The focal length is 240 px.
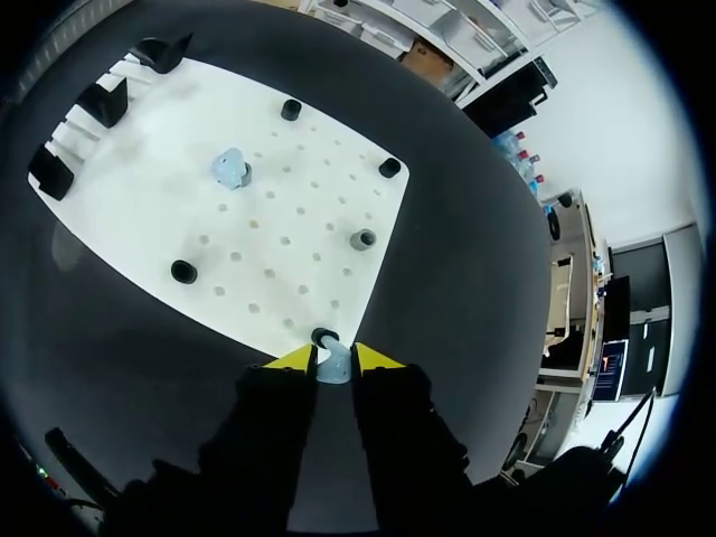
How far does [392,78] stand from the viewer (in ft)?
0.659

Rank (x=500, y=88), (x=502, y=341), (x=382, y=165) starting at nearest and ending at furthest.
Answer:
(x=382, y=165) < (x=502, y=341) < (x=500, y=88)

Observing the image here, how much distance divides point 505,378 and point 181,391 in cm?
31.9

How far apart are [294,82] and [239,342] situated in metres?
0.195

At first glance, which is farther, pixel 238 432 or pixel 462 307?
pixel 462 307

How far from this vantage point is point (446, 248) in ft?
0.613

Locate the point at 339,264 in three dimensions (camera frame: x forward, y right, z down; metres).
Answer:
(0.138, -0.002, 0.002)

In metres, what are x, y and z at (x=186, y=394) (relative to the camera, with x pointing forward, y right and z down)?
(0.095, -0.088, 0.075)

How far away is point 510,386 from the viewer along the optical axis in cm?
21.9

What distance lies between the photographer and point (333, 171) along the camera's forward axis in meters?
0.146

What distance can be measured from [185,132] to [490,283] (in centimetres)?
29.1

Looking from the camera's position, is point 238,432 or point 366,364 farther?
point 366,364

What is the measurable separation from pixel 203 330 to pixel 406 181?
0.558 ft

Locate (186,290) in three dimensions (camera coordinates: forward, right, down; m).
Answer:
(0.100, -0.080, 0.015)

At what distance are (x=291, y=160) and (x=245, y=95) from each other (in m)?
0.066

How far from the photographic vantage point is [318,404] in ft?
0.412

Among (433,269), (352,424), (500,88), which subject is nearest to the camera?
(352,424)

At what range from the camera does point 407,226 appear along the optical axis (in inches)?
6.75

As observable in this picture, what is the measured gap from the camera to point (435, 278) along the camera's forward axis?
177mm

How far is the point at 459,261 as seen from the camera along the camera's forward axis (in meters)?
0.192

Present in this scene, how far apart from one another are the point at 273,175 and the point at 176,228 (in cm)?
6.4

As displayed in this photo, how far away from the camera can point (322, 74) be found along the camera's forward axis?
163 millimetres

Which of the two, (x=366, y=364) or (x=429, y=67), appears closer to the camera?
(x=366, y=364)
